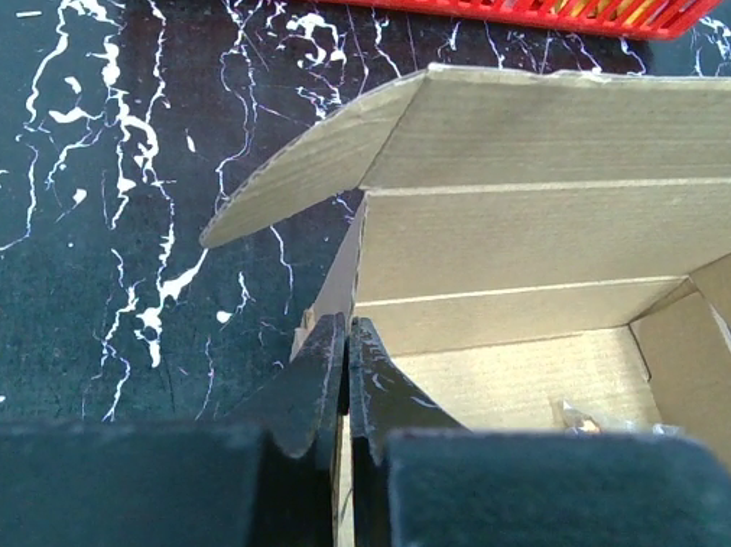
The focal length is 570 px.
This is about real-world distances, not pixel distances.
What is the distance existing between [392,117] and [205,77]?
0.759 feet

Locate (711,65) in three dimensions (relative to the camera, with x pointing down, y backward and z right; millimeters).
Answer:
(-153, -412, 254)

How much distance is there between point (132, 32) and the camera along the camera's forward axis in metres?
0.31

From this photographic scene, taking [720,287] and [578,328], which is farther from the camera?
[578,328]

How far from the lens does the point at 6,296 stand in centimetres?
23.4

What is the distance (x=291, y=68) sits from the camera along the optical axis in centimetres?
32.1

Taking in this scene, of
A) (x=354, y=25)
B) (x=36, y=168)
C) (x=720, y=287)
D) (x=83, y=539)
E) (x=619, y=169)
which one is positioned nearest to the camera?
(x=83, y=539)

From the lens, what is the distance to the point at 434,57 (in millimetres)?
351

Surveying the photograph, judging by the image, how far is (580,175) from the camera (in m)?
0.15

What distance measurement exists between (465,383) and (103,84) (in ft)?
0.78

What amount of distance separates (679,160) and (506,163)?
51 mm

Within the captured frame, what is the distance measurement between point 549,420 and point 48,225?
24.8 cm

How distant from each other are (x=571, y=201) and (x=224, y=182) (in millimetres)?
178

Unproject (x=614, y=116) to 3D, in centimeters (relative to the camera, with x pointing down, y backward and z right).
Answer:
(-3.4, -12.2, 5.4)

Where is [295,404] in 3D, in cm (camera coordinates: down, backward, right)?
(2.1, -8.9, -1.1)

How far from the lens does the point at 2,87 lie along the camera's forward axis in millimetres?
274

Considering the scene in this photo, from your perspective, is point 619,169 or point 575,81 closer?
point 575,81

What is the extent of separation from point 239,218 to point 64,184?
0.18 m

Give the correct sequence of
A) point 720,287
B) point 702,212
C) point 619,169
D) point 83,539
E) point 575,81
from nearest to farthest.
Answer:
1. point 83,539
2. point 575,81
3. point 619,169
4. point 702,212
5. point 720,287

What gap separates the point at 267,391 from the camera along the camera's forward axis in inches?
3.74

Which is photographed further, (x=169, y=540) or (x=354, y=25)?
(x=354, y=25)

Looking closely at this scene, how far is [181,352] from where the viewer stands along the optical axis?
241 millimetres

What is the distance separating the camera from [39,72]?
28.2 centimetres
